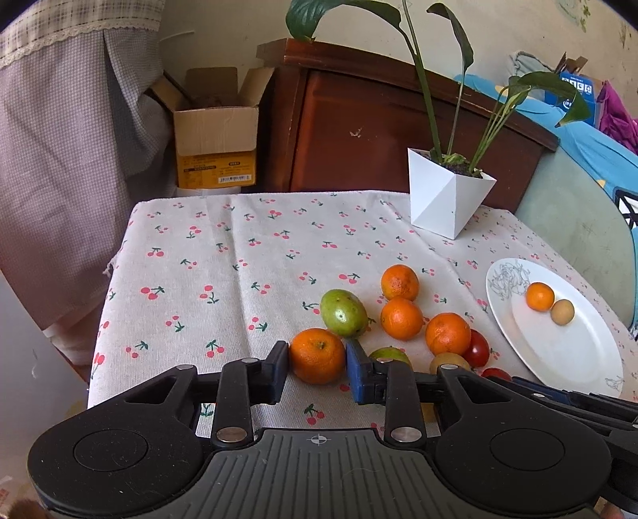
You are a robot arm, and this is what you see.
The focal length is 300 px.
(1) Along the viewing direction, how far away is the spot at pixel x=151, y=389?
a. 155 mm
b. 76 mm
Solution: b
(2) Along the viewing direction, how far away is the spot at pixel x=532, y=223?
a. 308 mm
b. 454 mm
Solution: b
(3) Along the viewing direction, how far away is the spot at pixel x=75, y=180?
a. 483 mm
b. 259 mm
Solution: b
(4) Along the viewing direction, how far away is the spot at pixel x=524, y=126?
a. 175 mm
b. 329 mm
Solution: b
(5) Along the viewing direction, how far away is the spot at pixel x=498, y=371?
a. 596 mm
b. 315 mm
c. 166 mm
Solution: c
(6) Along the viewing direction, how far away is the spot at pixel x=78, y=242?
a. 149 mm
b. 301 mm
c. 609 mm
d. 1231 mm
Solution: b
